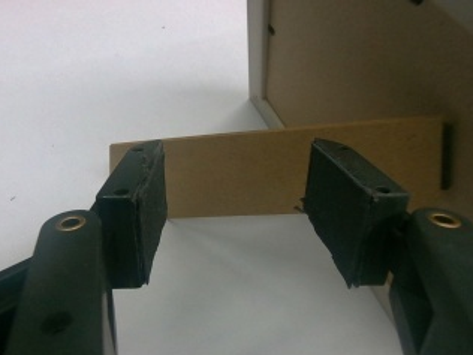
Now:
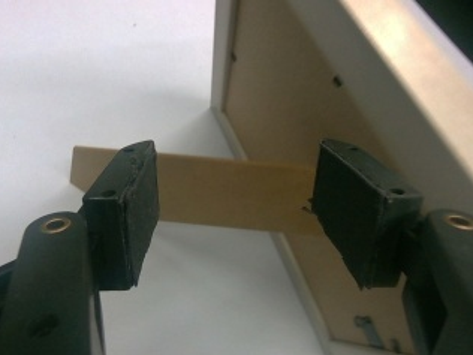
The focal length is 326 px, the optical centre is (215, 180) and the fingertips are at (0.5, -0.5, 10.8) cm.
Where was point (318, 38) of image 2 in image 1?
out of view
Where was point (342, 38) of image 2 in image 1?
out of view
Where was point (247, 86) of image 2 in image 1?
[291, 58]
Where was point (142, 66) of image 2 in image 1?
[175, 65]
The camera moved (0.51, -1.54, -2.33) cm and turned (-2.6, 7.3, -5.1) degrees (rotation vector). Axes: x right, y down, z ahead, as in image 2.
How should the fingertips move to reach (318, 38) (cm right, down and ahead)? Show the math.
Same point in image 1: out of view, so can't triangulate
Depth ≈ 12.7 cm
Right of the camera = (x - centre x) * depth / focal length = (318 - 215) * 12.7 / 326 = 4.0 cm
Down from the camera = (y - centre y) * depth / focal length = (38 - 180) * 12.7 / 326 = -5.5 cm
From the fingertips = (right, down, depth) - fingertips = (4.0, -5.5, 12.7) - (0.5, -0.5, 10.8) = (3.5, -5.0, 1.9) cm
Between the fingers? no
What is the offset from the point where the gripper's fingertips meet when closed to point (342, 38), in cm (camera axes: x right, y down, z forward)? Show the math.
Same point in image 1: out of view, so can't triangulate
Depth ≈ 11.4 cm
Right of the camera = (x - centre x) * depth / focal length = (342 - 215) * 11.4 / 326 = 4.4 cm
Down from the camera = (y - centre y) * depth / focal length = (38 - 180) * 11.4 / 326 = -5.0 cm
From the fingertips = (right, down, depth) - fingertips = (4.4, -5.0, 11.4) - (0.5, -0.5, 10.8) = (3.9, -4.5, 0.6) cm
Between the fingers? no
